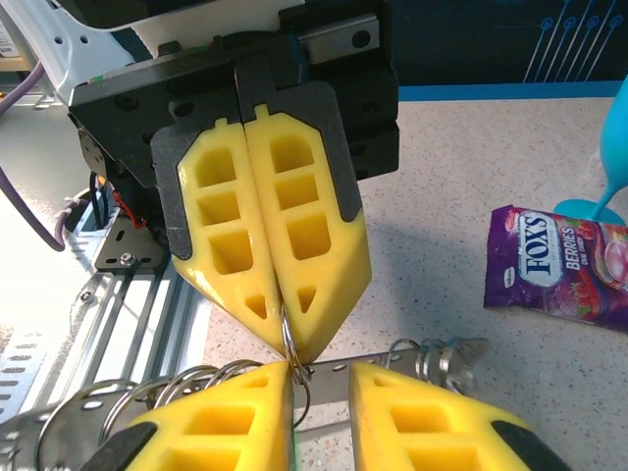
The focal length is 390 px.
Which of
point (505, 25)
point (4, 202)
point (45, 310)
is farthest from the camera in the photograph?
point (505, 25)

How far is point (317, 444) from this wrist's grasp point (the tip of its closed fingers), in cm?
21.6

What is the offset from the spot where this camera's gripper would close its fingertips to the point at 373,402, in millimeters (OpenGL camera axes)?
(9, 5, 23)

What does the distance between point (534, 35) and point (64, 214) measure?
73.5 cm

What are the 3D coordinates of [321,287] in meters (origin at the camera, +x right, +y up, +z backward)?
(0.001, -0.012, -0.094)

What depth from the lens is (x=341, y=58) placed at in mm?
123

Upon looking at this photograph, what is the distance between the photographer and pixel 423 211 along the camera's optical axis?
442mm

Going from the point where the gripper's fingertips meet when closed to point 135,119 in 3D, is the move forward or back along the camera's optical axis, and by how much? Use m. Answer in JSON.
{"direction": "forward", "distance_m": 0.026}

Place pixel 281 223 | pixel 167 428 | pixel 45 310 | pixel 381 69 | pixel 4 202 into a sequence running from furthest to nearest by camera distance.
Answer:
pixel 4 202, pixel 45 310, pixel 381 69, pixel 281 223, pixel 167 428

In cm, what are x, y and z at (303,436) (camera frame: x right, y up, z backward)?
(-0.9, -14.4, -28.0)

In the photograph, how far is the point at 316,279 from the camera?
9.4 cm

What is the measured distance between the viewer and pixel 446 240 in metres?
0.410

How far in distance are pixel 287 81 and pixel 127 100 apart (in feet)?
0.164

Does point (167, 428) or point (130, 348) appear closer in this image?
point (167, 428)

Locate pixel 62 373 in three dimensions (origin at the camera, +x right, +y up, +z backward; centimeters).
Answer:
(-20.9, -11.1, -31.4)

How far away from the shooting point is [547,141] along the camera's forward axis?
0.536 meters

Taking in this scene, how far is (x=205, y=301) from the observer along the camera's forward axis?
14.39 inches

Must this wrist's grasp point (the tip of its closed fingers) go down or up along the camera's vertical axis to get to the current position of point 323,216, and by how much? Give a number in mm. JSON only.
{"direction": "up", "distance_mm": 40}

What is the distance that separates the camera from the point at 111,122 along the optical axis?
0.118m

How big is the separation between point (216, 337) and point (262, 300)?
0.261 metres

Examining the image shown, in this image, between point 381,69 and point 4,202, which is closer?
point 381,69

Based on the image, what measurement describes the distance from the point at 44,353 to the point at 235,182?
1.081 ft

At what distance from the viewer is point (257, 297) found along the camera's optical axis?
0.095m

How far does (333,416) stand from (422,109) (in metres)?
0.484

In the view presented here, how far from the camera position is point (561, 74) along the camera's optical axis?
66.8 cm

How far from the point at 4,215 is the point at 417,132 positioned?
53.9cm

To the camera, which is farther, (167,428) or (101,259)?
(101,259)
